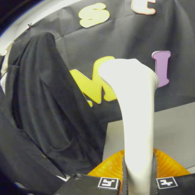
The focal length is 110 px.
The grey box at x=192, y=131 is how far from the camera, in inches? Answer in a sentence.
That's 9.6 in.
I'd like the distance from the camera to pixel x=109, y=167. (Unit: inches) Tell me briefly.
Estimated at 3.4 in.
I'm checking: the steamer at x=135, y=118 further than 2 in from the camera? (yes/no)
yes
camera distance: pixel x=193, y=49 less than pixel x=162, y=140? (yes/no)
no
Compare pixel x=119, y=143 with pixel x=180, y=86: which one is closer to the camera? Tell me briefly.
Looks like pixel x=119, y=143.
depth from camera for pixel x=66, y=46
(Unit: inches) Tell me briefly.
Somewhere near 24.3 in.
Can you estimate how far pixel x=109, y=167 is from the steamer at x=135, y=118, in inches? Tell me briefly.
Best guess: 2.7 in.
